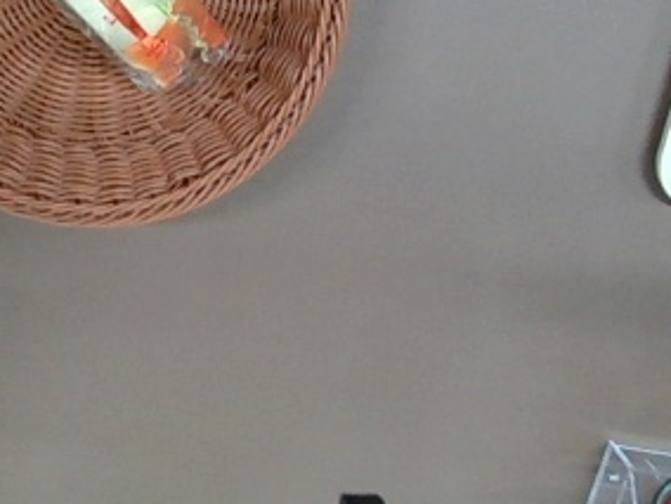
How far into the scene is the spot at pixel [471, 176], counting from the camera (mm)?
618
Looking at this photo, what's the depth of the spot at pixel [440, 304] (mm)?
645
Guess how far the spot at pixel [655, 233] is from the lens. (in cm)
65.0
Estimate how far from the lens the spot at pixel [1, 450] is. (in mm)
635
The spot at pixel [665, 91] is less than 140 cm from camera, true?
yes
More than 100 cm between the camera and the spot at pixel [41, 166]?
no
